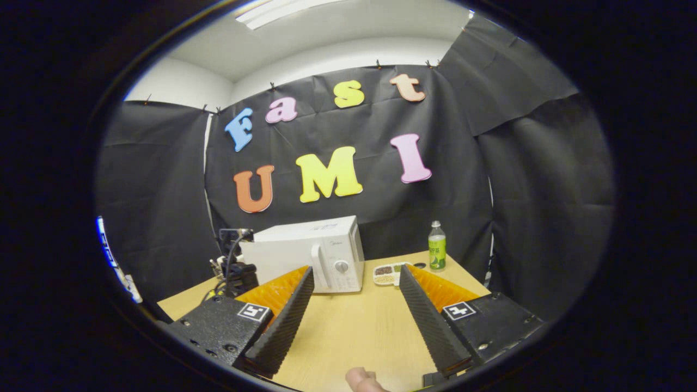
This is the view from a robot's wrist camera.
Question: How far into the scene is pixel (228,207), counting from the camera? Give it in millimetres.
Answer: Maybe 969 mm.

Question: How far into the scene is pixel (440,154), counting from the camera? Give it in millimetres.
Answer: Maybe 834 mm.

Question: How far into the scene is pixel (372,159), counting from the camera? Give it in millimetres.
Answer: Maybe 900 mm.

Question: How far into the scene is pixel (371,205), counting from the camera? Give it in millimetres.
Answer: Maybe 898 mm.

